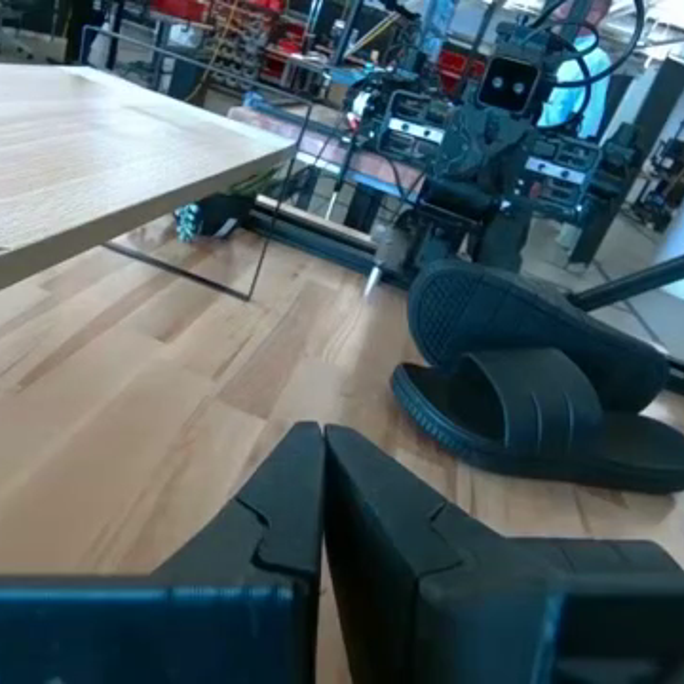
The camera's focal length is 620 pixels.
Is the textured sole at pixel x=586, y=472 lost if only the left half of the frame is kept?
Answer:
Yes
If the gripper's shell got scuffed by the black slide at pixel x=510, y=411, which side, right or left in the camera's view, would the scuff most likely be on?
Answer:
Right
